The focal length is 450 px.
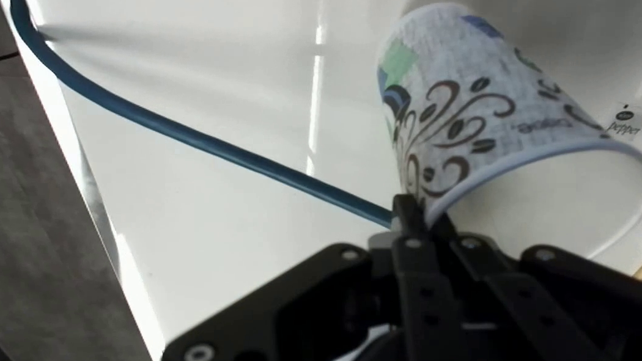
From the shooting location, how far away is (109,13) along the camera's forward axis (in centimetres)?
22.7

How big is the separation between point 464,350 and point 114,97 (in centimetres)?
20.2

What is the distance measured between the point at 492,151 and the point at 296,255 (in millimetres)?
262

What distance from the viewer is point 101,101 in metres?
0.220

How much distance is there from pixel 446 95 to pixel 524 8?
11.7 centimetres

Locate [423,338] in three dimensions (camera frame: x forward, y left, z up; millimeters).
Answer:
(82, -19, -29)

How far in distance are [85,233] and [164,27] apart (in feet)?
5.345

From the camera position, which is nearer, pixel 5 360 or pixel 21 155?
pixel 21 155

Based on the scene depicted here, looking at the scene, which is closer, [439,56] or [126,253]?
[439,56]

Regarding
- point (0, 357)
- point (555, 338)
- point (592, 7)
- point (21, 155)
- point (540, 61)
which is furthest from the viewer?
point (0, 357)

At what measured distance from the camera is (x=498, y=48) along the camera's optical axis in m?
0.173

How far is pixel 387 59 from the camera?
0.693ft

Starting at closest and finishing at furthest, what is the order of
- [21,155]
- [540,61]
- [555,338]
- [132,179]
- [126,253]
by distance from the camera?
1. [555,338]
2. [540,61]
3. [132,179]
4. [126,253]
5. [21,155]

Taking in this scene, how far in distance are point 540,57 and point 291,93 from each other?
0.147 m

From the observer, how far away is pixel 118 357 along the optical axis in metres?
2.317

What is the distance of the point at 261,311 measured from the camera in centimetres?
9.8

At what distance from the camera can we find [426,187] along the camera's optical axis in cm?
15.0

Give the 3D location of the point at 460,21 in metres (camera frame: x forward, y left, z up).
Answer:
(0.196, -0.061, 0.070)

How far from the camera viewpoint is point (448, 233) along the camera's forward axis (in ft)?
0.453

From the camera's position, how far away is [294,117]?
276 mm

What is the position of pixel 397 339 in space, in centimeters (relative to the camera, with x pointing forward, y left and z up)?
(8.7, -1.5, -3.1)

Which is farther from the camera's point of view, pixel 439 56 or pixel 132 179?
pixel 132 179

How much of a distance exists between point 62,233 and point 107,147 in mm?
1582
